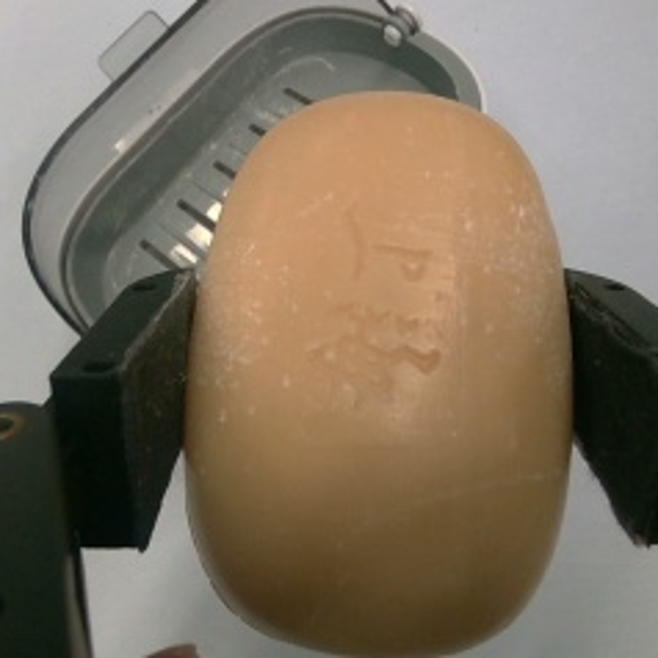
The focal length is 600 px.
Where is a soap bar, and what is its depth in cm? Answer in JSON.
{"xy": [377, 432], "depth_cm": 7.3}
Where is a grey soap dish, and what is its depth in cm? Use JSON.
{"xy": [264, 53], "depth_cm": 17.9}
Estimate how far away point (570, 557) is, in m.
0.187
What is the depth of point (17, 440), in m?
0.069
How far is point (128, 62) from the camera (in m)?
0.147
